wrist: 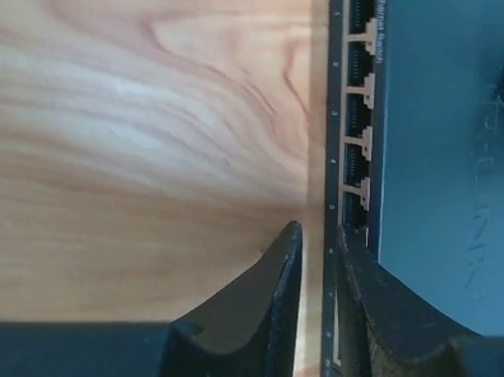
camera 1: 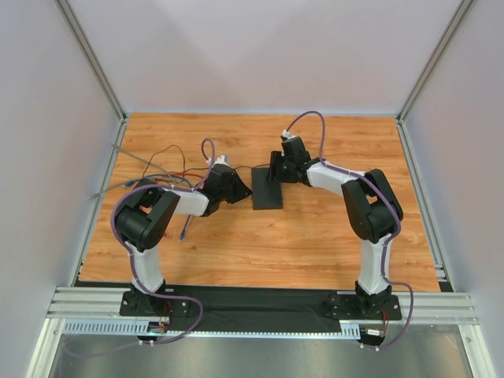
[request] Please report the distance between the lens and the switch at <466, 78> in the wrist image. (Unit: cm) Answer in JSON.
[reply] {"estimate_cm": 14.4}
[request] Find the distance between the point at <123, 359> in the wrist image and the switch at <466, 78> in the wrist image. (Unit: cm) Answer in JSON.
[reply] {"estimate_cm": 13.9}
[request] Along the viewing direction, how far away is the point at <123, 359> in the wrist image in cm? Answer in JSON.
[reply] {"estimate_cm": 3.4}
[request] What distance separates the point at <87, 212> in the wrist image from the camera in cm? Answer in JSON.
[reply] {"estimate_cm": 12.1}
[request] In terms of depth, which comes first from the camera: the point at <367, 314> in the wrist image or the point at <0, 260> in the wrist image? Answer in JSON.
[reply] {"estimate": "point at <367, 314> in the wrist image"}
